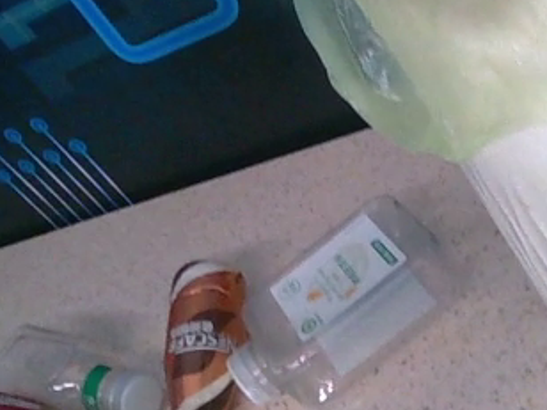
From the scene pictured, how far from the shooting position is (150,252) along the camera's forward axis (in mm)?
689

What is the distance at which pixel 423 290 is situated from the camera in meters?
0.45

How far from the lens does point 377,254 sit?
464 millimetres

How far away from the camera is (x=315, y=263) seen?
1.602 feet

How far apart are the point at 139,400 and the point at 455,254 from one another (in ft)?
0.83

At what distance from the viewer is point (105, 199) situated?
0.78 m

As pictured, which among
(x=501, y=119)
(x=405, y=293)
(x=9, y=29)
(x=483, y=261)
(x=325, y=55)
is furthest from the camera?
(x=9, y=29)

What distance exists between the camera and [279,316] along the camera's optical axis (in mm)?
474

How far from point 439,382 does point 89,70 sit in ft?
1.38

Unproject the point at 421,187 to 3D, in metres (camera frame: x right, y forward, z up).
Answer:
(0.120, 0.555, 0.014)

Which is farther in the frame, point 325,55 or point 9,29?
point 9,29

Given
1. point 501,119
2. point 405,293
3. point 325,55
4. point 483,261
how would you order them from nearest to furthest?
point 501,119
point 325,55
point 405,293
point 483,261

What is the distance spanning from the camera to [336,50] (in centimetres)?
25.7

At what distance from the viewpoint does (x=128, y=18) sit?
60.4 cm

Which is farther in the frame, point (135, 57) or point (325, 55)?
point (135, 57)

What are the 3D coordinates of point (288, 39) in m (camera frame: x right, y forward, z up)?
(0.013, 0.598, 0.143)

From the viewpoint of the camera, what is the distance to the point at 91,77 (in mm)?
657

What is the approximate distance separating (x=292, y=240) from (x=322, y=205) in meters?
0.04

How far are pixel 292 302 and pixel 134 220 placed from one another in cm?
31.4

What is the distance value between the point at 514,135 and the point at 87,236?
61.6 centimetres

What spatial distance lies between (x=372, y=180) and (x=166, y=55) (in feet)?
0.71

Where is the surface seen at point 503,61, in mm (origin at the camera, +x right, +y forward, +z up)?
(64, 189, 40)

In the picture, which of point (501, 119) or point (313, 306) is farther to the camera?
point (313, 306)
